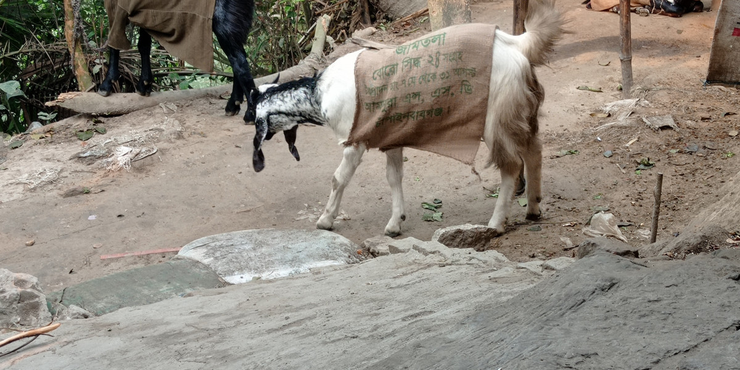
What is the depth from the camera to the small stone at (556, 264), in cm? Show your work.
Edge pixels: (542, 267), (575, 260)
True size across the line of sight ~ 16.6 cm
Size in the image = sqrt((575 - 542)**2 + (267 - 260)**2) = 34 px
Focal length ~ 620 px
Depth = focal length * true size / size in the image = 620 * 16.6 / 34 = 302.7 cm
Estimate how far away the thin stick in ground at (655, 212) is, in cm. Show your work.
Edge pixels: (659, 172), (653, 243)
True size across the line of sight ~ 39.8 cm
Size in the image = sqrt((659 - 653)**2 + (243 - 172)**2) = 71 px
Depth = focal length * true size / size in the image = 620 * 39.8 / 71 = 347.5 cm
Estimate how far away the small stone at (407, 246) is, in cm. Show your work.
Edge pixels: (388, 249), (423, 241)
True size across the line of sight ~ 23.4 cm
Size in the image = sqrt((423 - 388)**2 + (249 - 241)**2) = 36 px
Depth = focal length * true size / size in the image = 620 * 23.4 / 36 = 403.0 cm
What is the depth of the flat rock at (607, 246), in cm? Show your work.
Edge pixels: (575, 252), (637, 250)
True size across the line of sight ~ 29.0 cm
Size in the image = sqrt((637 - 575)**2 + (252 - 250)**2) = 62 px
Depth = focal length * true size / size in the image = 620 * 29.0 / 62 = 290.0 cm
